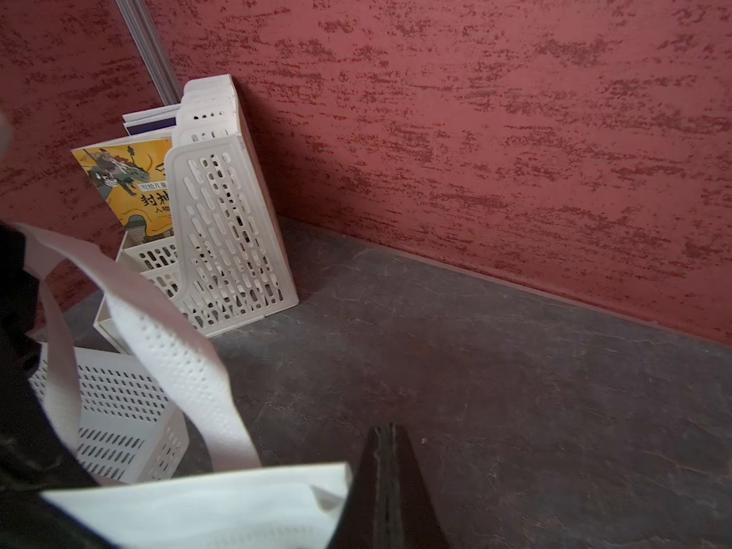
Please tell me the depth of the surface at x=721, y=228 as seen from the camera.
About 0.347 metres.
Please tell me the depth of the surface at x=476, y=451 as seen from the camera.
About 0.351 metres.
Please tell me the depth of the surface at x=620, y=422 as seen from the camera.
About 0.351 metres.
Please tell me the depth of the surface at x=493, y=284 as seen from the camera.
About 0.521 metres.
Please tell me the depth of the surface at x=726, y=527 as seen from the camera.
About 0.278 metres.
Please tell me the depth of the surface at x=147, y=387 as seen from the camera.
About 0.393 metres.
